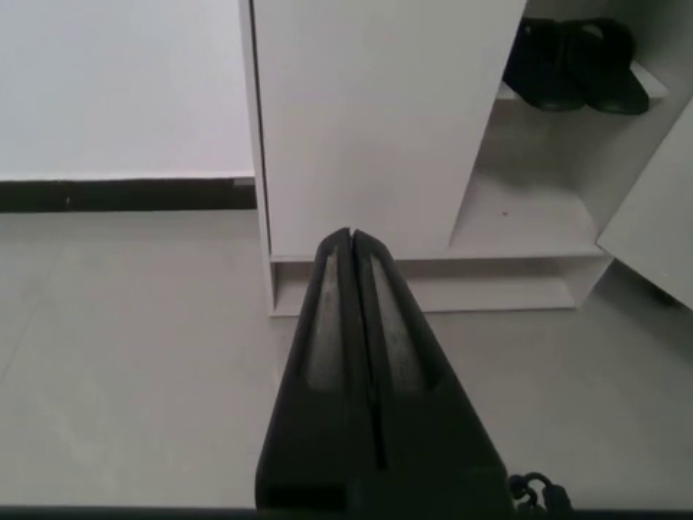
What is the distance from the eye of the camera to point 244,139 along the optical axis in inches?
34.88

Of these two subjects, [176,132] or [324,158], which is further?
[176,132]

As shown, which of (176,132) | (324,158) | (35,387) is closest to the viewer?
(324,158)

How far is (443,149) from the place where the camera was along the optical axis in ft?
1.986

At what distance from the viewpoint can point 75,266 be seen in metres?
0.879

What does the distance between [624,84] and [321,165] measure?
0.409 metres

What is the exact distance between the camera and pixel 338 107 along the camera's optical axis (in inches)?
21.32

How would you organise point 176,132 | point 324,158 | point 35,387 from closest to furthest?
point 324,158
point 35,387
point 176,132

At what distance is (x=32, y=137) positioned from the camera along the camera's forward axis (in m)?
0.850

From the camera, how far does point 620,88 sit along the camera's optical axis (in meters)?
0.632

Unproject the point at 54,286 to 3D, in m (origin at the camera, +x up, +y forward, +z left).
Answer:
(-0.050, 0.846, 0.548)

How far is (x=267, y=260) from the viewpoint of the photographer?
706 mm

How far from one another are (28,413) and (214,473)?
0.312 metres

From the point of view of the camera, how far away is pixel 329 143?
1.884 ft

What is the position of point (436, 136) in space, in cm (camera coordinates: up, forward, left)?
(15.1, 58.9, -10.9)

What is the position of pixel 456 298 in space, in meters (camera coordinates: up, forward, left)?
(-0.069, 0.871, -0.197)

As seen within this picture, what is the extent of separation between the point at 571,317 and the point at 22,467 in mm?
939

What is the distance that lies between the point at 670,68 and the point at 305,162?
1.668 feet

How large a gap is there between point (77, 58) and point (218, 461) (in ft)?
2.254

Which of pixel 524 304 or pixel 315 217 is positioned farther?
pixel 524 304

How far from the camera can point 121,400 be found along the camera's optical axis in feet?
2.366

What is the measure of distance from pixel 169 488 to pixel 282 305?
0.328 metres

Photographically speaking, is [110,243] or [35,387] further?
[110,243]
